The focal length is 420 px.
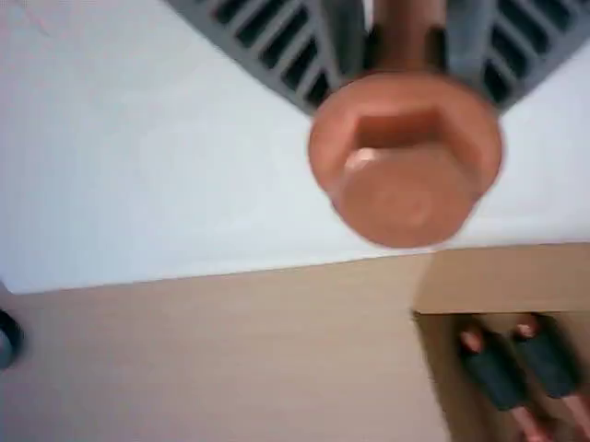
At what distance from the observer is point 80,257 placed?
0.319 metres

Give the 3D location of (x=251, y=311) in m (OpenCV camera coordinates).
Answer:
(-0.025, 0.071, 0.311)

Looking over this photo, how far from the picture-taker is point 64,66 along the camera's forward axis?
1.015 ft

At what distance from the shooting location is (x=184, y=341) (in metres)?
0.307

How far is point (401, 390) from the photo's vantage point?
1.033ft

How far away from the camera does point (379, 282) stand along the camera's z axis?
0.313 meters

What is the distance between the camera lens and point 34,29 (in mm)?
306

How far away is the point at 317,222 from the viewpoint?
314mm

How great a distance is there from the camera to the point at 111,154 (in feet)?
1.039

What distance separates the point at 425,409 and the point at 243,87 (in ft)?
0.890

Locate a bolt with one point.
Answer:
(406, 161)

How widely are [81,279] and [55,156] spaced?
0.313 feet

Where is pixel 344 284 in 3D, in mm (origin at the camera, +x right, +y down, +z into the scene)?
(45, 52, 316)

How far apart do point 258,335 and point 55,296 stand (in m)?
0.154

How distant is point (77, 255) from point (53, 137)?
3.58 inches
